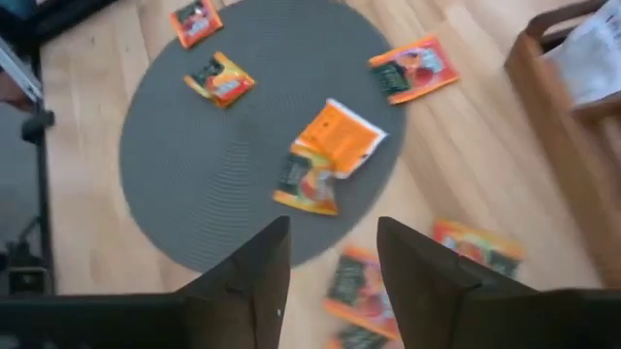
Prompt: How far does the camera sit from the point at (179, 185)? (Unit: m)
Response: 0.381

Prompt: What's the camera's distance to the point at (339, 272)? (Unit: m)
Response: 0.302

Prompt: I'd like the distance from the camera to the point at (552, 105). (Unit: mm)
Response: 258

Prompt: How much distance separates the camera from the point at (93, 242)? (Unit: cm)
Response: 39.4

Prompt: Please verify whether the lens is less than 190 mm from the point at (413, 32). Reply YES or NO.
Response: NO

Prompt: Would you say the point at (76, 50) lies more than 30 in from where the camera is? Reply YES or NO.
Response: NO

